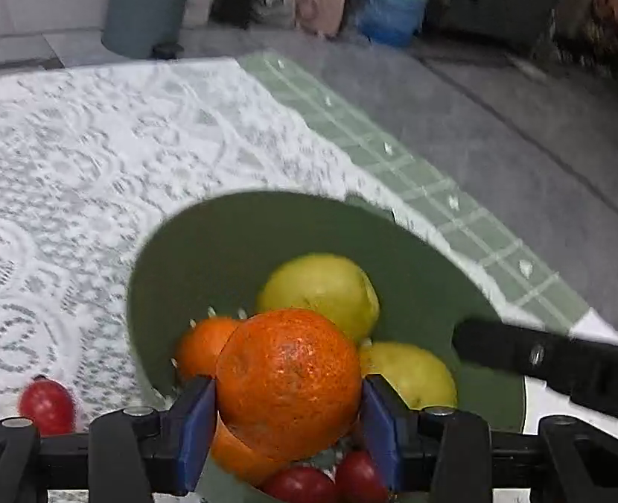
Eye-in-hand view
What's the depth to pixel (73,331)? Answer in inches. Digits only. 11.5
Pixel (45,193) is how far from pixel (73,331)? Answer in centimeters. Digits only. 13.2
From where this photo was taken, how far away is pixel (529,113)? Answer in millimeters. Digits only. 2419
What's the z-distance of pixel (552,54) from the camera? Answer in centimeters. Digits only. 355.4
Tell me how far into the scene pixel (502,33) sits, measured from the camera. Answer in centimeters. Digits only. 304.6
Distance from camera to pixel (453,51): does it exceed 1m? yes
